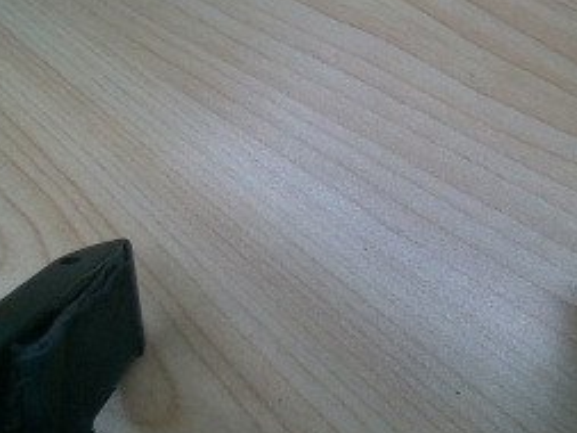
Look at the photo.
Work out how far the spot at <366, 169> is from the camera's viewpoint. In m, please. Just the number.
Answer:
0.112
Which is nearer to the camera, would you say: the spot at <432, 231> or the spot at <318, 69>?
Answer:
spot at <432, 231>
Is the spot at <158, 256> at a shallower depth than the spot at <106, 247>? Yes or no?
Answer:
no
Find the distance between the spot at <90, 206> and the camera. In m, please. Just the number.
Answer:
0.114
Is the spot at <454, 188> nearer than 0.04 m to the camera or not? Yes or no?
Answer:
no
